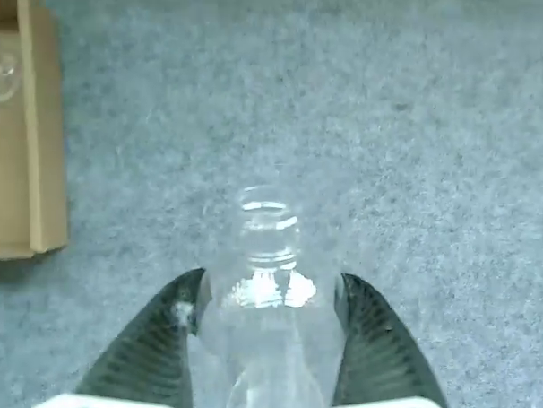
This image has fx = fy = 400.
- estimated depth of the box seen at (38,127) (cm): 22.5
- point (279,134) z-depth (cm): 27.3
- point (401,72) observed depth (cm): 27.8
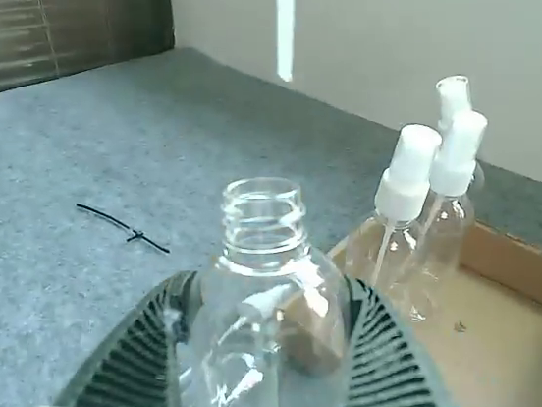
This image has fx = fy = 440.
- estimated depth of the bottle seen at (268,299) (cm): 9.9
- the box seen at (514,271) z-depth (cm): 30.3
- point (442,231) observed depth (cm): 24.8
